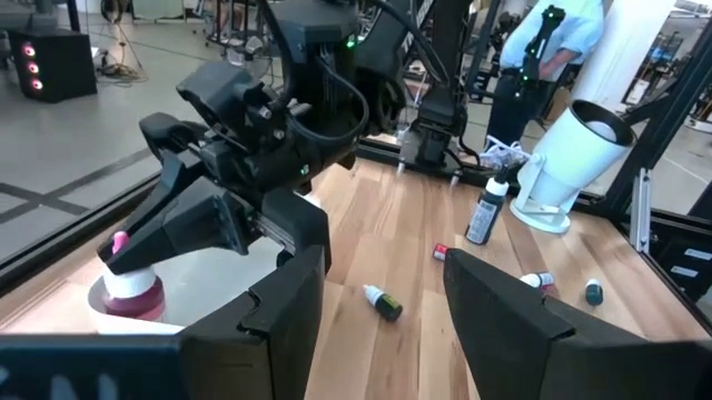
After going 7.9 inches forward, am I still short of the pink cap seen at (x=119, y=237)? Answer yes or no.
No
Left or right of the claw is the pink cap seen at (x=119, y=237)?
Relative to my fingers, the pink cap seen at (x=119, y=237) is on my left.
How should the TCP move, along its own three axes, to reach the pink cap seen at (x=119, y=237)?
Using the gripper's own axes, the move from the fingertips to the pink cap seen at (x=119, y=237) is 6.2 inches to the left, 1.5 inches down and 4.0 inches forward.
